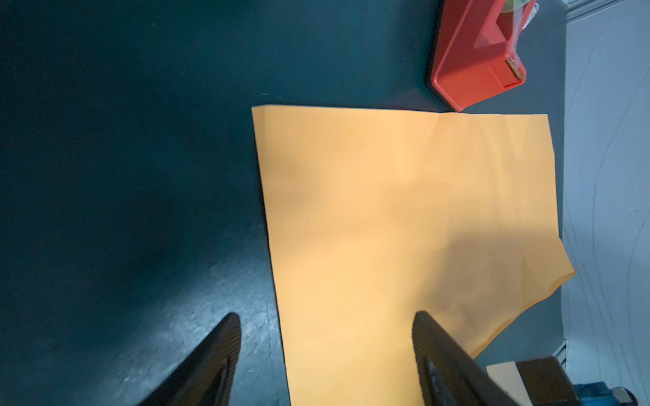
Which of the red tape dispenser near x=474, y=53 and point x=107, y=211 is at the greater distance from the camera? The red tape dispenser near x=474, y=53
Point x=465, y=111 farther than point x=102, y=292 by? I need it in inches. 6 inches
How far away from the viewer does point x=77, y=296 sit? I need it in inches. 4 inches
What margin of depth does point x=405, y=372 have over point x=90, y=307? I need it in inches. 5 inches
